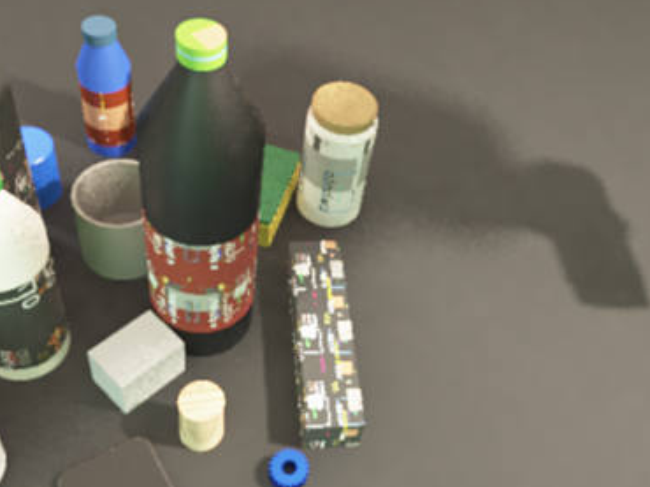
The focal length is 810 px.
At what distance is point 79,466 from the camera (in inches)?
25.15

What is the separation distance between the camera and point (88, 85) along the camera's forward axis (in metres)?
0.78

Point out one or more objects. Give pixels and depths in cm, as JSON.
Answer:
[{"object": "cylinder", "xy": [201, 415], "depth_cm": 62.8}, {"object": "mug", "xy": [111, 204], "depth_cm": 78.9}]

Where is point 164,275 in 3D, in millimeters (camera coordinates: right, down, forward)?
(-124, 24, 638)

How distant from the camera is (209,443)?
66.0 cm

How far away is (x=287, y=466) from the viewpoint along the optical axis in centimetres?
66.2

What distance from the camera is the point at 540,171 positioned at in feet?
2.99

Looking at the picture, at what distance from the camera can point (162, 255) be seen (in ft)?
2.03

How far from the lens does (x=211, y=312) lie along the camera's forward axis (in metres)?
0.67

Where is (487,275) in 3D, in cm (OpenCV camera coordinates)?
(16.4, 3.2, 81.0)

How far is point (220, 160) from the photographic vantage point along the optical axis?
1.764 feet
